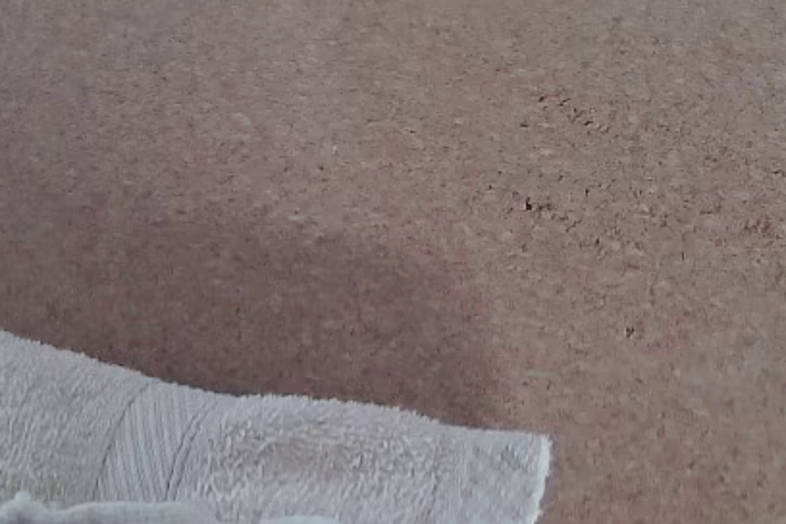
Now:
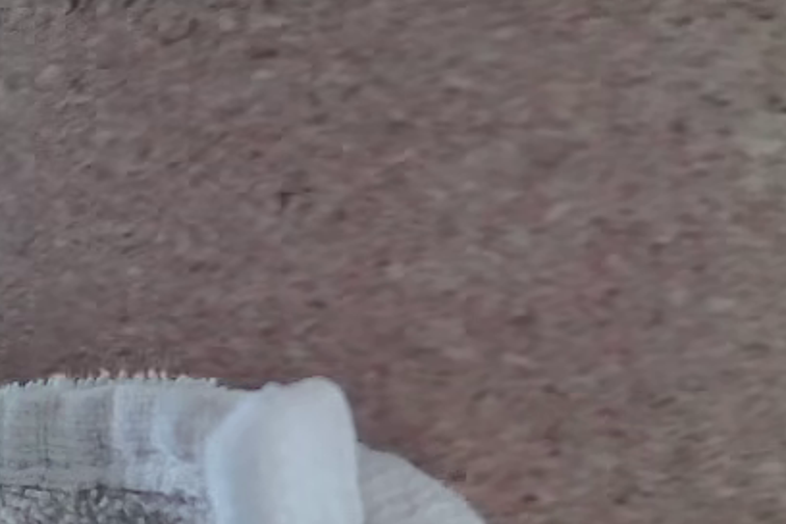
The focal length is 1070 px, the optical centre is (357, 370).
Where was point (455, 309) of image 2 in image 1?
[702, 394]
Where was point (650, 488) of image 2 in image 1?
[768, 482]
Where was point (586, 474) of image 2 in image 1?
[743, 473]
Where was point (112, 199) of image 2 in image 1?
[538, 307]
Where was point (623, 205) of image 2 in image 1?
[777, 365]
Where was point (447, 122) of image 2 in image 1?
[714, 316]
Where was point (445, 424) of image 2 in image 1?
[686, 443]
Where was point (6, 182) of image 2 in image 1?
[467, 279]
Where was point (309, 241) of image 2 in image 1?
[641, 352]
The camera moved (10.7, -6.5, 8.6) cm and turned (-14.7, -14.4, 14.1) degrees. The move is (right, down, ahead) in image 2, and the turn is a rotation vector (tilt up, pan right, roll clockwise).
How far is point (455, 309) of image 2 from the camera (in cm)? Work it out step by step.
In image 1: (702, 394)
Lens distortion: too large to triangulate
Estimated depth ≈ 9.7 cm
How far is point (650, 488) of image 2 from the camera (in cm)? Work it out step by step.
In image 1: (768, 482)
Lens distortion: too large to triangulate
Estimated depth ≈ 9.2 cm
